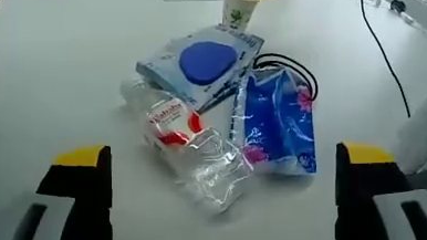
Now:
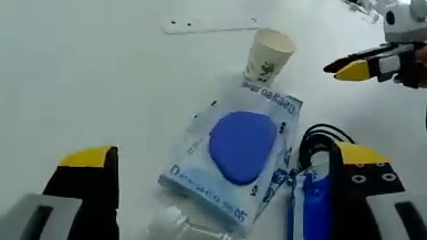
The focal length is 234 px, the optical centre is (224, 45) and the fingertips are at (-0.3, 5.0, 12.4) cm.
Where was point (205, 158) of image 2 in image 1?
[174, 65]
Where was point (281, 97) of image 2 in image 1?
[245, 36]
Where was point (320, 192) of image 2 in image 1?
[264, 97]
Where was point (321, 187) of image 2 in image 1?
[265, 92]
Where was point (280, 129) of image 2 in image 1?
[240, 56]
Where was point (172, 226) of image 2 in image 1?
[131, 83]
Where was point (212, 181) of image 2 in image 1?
[176, 78]
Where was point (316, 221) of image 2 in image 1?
[258, 116]
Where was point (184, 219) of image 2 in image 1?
[142, 82]
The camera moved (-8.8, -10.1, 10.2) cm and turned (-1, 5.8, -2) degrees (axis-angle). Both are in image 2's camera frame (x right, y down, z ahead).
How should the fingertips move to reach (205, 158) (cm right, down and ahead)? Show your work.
In image 1: (174, 65)
Lens distortion: too large to triangulate
Depth ≈ 22.7 cm
Right of the camera ≈ -2.1 cm
Down from the camera ≈ 12.0 cm
Offset = (right, down, depth) - fingertips = (-2.1, 12.0, 22.7) - (-0.3, 5.0, 12.4) = (-1.8, 7.0, 10.3) cm
Between the fingers? no
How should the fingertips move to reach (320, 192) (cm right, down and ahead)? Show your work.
In image 1: (264, 97)
Lens distortion: too large to triangulate
Depth ≈ 19.8 cm
Right of the camera ≈ 10.2 cm
Down from the camera ≈ 15.8 cm
Offset = (right, down, depth) - fingertips = (10.2, 15.8, 19.8) - (-0.3, 5.0, 12.4) = (10.5, 10.8, 7.4) cm
Between the fingers? no
